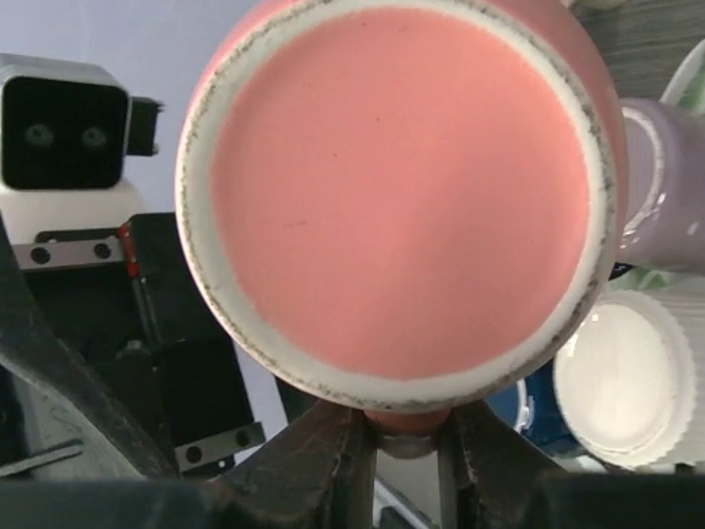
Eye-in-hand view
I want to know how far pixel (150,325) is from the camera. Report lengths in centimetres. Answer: About 22.8 cm.
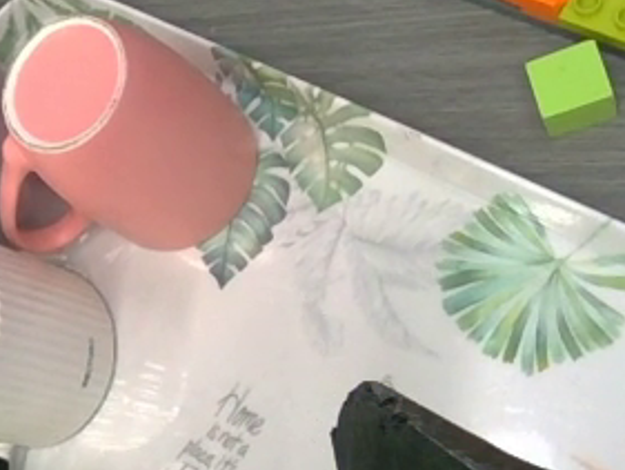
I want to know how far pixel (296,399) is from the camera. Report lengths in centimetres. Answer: About 41.5 cm.
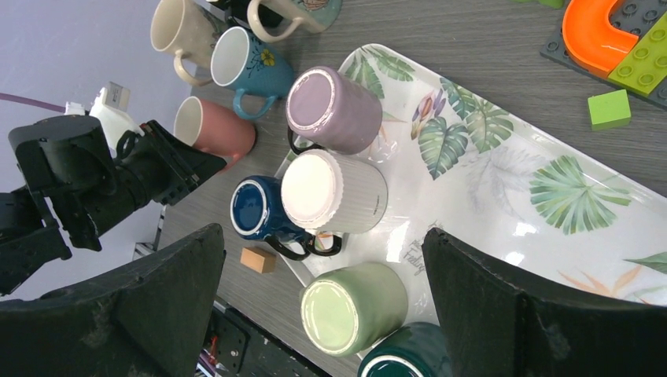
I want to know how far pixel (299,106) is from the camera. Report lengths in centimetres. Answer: About 39.2 cm.
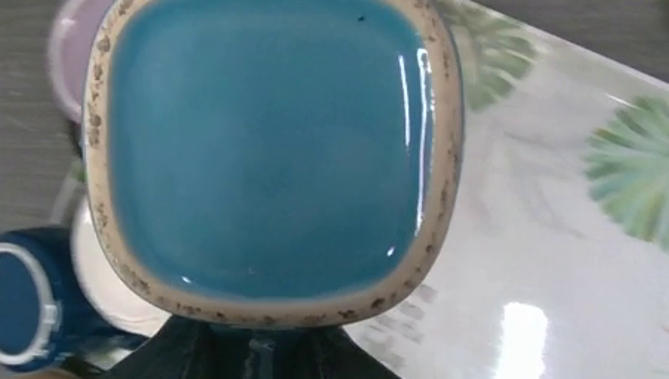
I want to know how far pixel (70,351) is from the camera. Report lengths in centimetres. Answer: About 34.5 cm.
